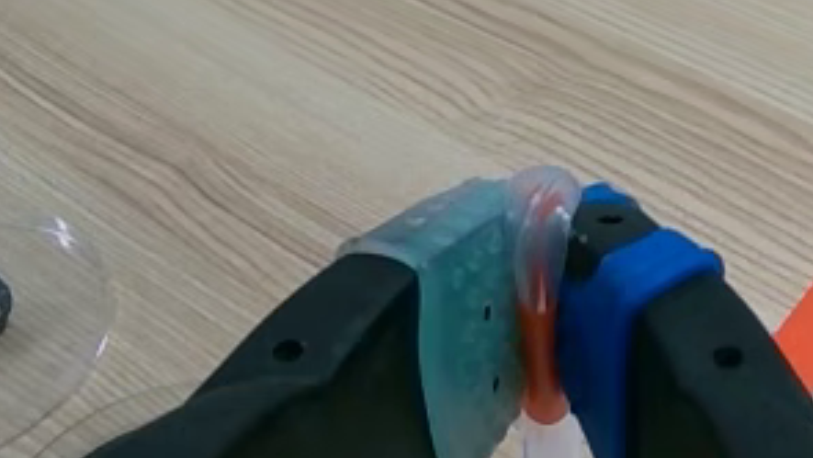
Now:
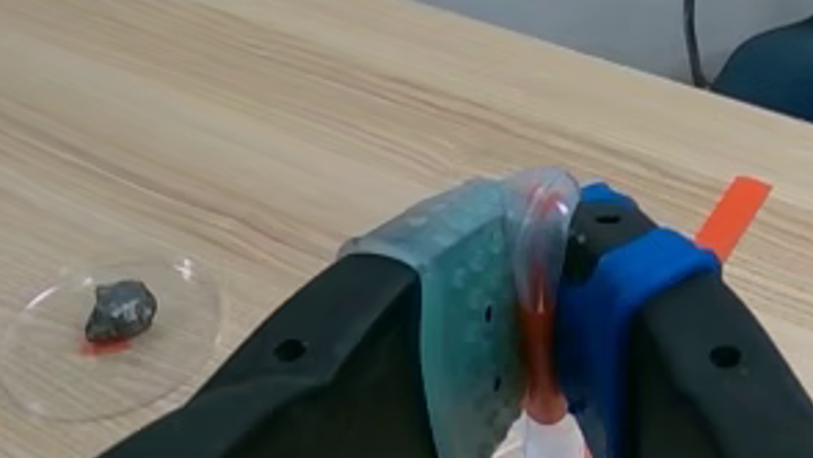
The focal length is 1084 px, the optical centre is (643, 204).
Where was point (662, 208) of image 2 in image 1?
[791, 200]
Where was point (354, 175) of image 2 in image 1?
[347, 111]
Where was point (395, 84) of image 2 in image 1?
out of view
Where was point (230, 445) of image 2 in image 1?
on the gripper
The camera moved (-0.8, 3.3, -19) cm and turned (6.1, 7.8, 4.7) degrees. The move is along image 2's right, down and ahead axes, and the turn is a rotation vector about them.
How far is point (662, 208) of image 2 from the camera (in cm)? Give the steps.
Same point in image 1: (791, 200)
Lens distortion: small
Corrected for the turn = (791, 200) rotated by (-6.1, -7.8, -4.7) degrees = (647, 309)
Parallax in y = 309 - 208 = 101 px
Pixels from centre = 309 - 204 = 105 px
Depth = (focal length · move down - pixels from centre · move ahead) / parallax = (1084 · 3.3 - 105 · (-19)) / 101 = (3577.2 - (-1995)) / 101 = 5572.2 / 101 = 55.2 cm
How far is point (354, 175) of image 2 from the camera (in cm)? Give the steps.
Same point in image 1: (347, 111)
Lens distortion: small
Corrected for the turn = (347, 111) rotated by (-6.1, -7.8, -4.7) degrees = (180, 257)
Parallax in x = 180 - 354 = -174 px
Pixels from centre = 180 - 643 = -463 px
Depth = (focal length · move right - pixels from centre · move ahead) / parallax = (1084 · (-0.8) - (-463) · (-19)) / (-174) = (-867.2 - 8797) / (-174) = -9664.2 / (-174) = 55.5 cm
